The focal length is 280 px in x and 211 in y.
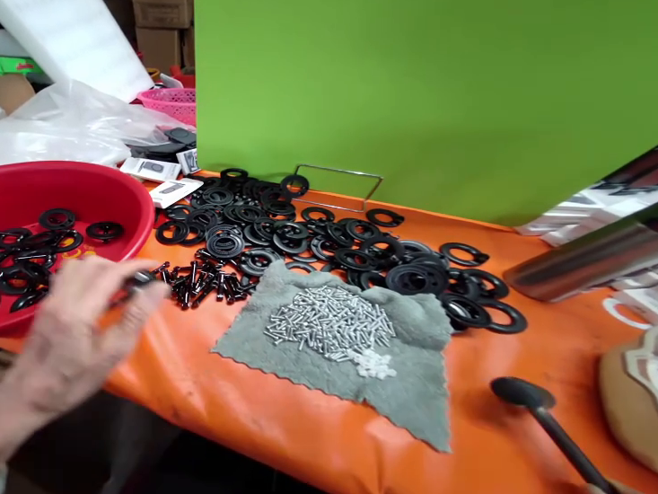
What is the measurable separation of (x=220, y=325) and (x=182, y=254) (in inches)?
6.01

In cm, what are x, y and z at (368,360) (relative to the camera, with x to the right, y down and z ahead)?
(3.3, 16.4, 37.2)

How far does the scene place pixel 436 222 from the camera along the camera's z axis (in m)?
0.627

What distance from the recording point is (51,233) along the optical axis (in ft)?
1.017

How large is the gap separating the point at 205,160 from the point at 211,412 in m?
0.542

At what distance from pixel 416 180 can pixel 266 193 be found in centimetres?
26.8

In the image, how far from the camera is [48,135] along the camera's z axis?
0.343 metres

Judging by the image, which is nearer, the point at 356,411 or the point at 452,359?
the point at 356,411

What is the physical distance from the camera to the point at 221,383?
0.972 ft

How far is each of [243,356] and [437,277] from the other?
291 mm

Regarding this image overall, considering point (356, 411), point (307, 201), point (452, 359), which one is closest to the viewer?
point (356, 411)

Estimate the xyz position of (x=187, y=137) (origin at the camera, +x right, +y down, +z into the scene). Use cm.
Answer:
(-29.5, -33.2, 55.3)

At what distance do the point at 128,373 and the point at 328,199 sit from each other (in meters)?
0.505

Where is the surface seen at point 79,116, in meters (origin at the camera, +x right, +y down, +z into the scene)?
(-0.426, -0.321, 0.360)

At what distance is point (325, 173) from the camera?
569 mm

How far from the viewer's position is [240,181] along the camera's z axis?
0.524 m

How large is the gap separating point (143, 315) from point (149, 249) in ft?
0.972

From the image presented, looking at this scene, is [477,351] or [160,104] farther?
[160,104]

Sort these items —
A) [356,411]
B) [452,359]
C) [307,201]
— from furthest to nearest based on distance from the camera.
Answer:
1. [307,201]
2. [452,359]
3. [356,411]

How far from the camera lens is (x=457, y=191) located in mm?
628

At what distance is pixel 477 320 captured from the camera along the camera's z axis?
0.465m

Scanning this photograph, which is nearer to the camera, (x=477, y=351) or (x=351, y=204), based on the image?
(x=477, y=351)

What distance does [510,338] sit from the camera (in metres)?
0.485
